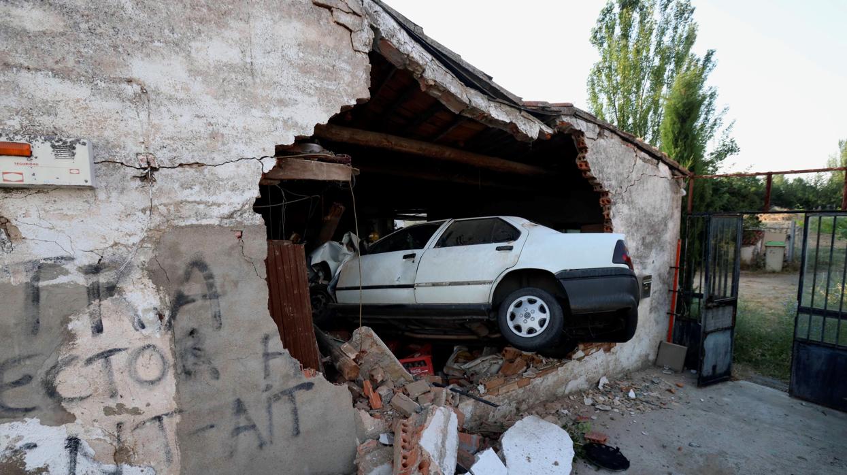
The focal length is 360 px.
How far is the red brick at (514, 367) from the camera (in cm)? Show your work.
Edge pixels: (499, 371), (526, 364)
Real size ≈ 36.8 cm
Apparent size = √((526 - 499)² + (371 - 364)²) = 28 px
Distance from the camera = focal length · real size / apparent size = 360 · 36.8 / 28 = 473.1 cm
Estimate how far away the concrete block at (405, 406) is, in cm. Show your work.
Edge pixels: (393, 395), (418, 412)
Real size ≈ 26.9 cm
Apparent size = √((418 - 393)² + (412 - 395)²) = 30 px
Distance from the camera = focal length · real size / apparent size = 360 · 26.9 / 30 = 322.8 cm
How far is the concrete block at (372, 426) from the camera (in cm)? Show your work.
Edge pixels: (362, 409), (362, 441)
Real size ≈ 26.5 cm
Apparent size = 441 - 409 = 32 px
Distance from the camera = focal length · real size / apparent size = 360 · 26.5 / 32 = 298.1 cm
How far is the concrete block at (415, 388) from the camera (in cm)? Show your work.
Edge pixels: (405, 392), (429, 383)
Real size ≈ 25.4 cm
Apparent size = √((429 - 405)² + (392 - 383)²) = 26 px
Distance from the camera = focal length · real size / apparent size = 360 · 25.4 / 26 = 351.7 cm
